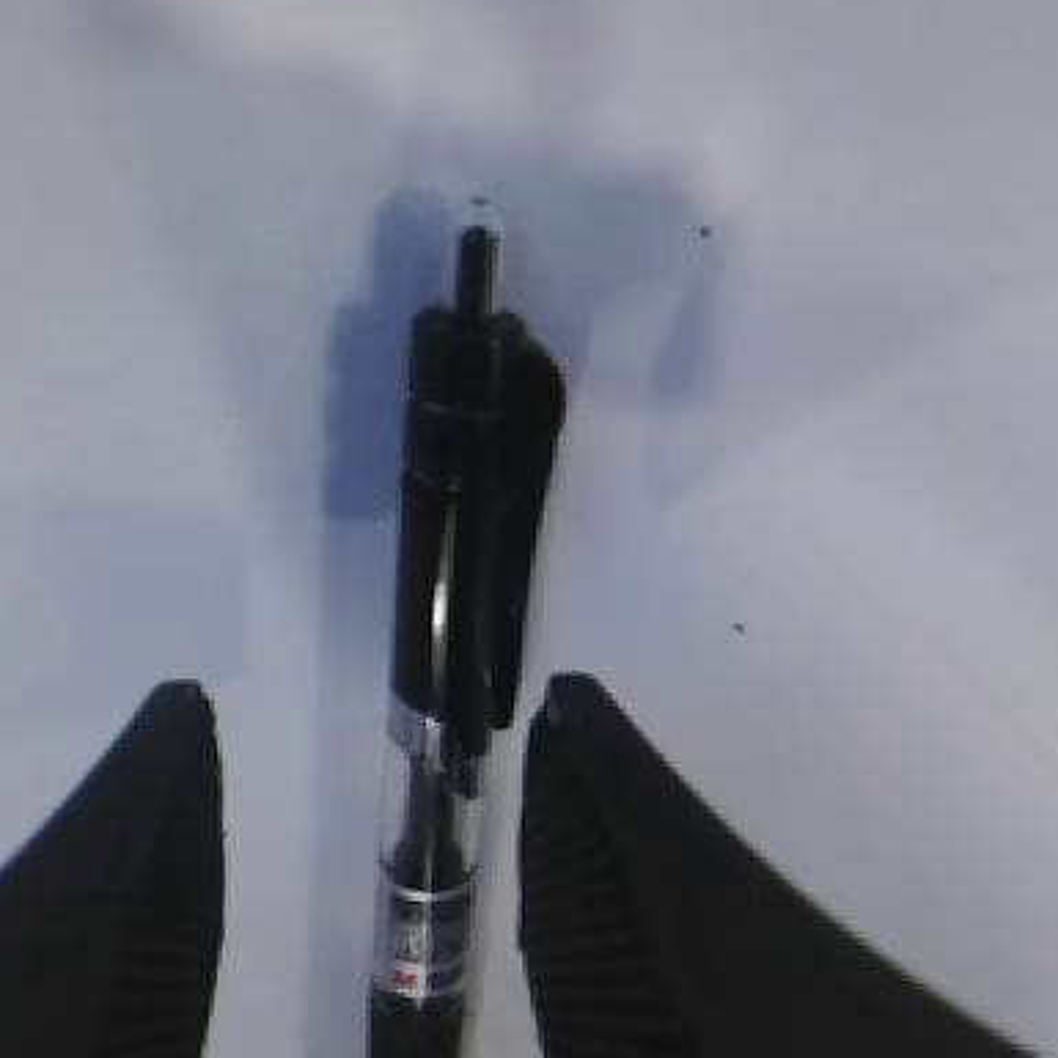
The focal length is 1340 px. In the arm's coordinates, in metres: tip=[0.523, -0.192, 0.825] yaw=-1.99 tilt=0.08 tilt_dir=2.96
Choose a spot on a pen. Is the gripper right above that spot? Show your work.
Pen: pixel (487, 391)
Going straight down, the gripper lands at: (355, 539)
Offset right in the picture ≈ 0.013 m
Offset up in the picture ≈ 0.021 m
Picture right, in the arm's axes = (cos(yaw), sin(yaw)) = (cos(-1.99), sin(-1.99)) = (-0.407, -0.913)
Picture up, in the arm's axes = (-sin(yaw), cos(yaw)) = (0.913, -0.407)
Move = offset right * picture right + offset up * picture up = 0.013 * (-0.407, -0.913) + 0.021 * (0.913, -0.407) = (0.014, -0.020) m
Goal = tip + move = (0.523, -0.192) + (0.014, -0.020) = (0.537, -0.212) m
Distance to move = sqrt(0.014^2 + (-0.020)^2) = 0.024 m
Lined up (within 0.02 m)? 0.024 >= 0.02, so no
